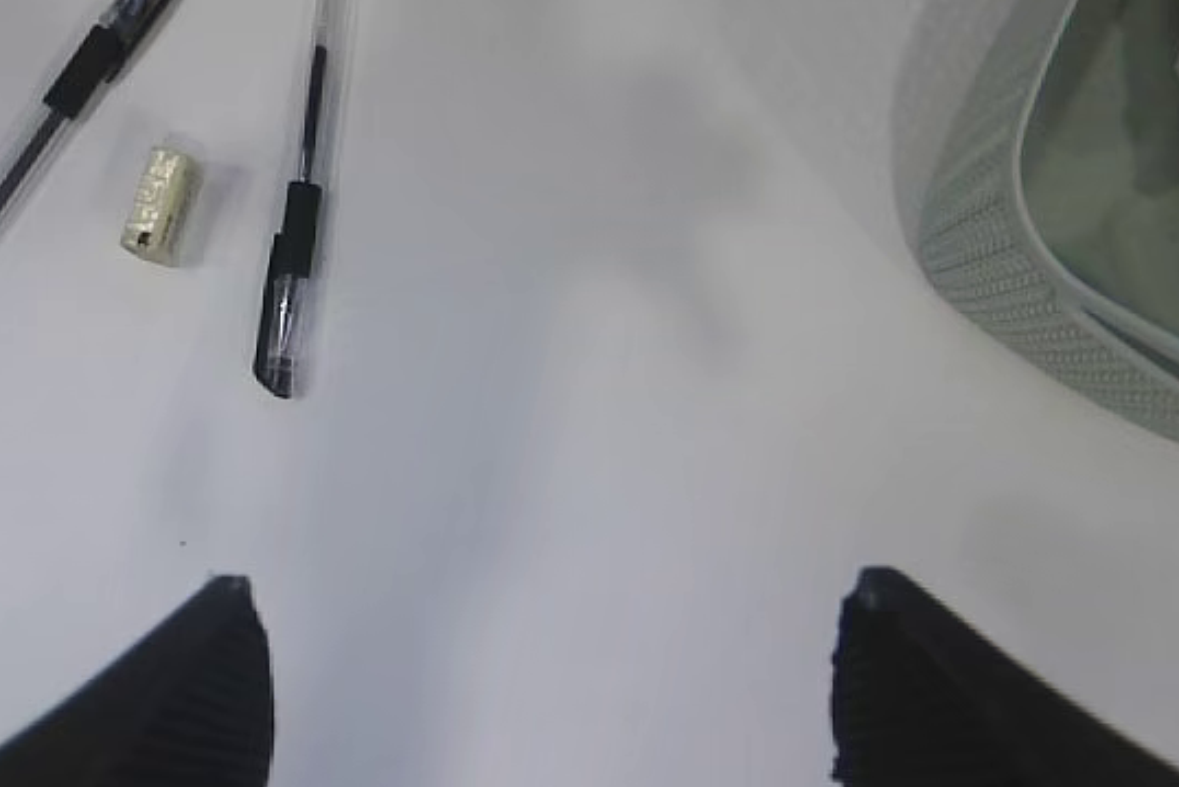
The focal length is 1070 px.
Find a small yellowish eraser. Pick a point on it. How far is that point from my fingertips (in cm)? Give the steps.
Where the fingertips would meet: at (548, 603), depth ~ 12.1 cm
Small yellowish eraser: at (167, 183), depth ~ 32.3 cm
Forward = object depth - fingertip depth = 32.3 - 12.1 = 20.2 cm
Right of the fingertips ~ -11.6 cm
Down from the fingertips ~ -8.4 cm
Distance = sqrt(forward**2 + right**2 + down**2) = sqrt(20.2**2 + (-11.6)**2 + (-8.4)**2) = 24.8 cm
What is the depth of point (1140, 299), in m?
0.367
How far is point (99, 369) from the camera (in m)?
0.336
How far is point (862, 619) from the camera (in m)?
0.109
